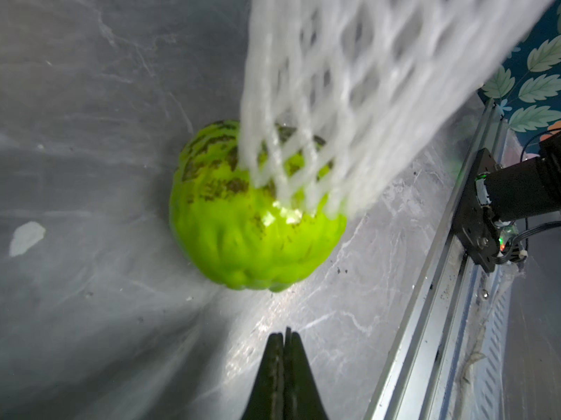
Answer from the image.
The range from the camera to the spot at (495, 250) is 278 mm.
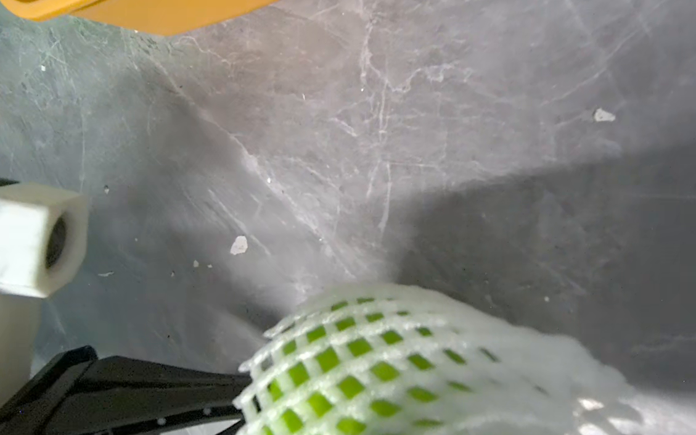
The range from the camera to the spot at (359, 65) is 179 mm.
